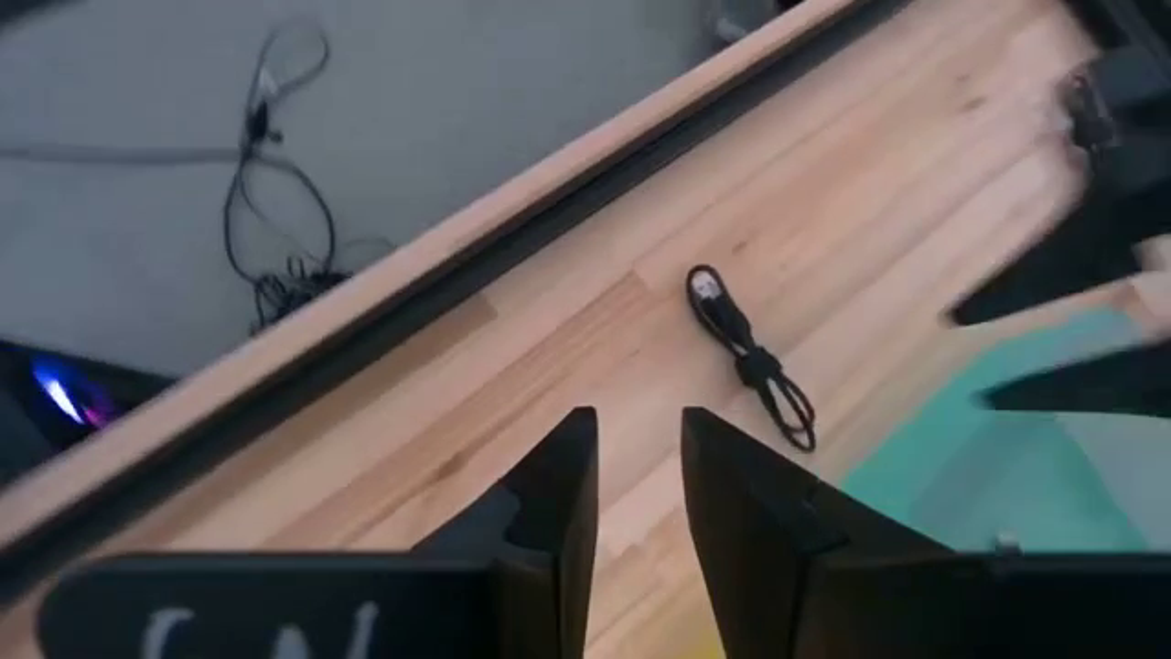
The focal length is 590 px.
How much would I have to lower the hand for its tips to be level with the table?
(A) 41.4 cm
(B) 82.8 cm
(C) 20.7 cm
(C) 20.7 cm
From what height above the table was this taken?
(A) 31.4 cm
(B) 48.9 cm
(A) 31.4 cm
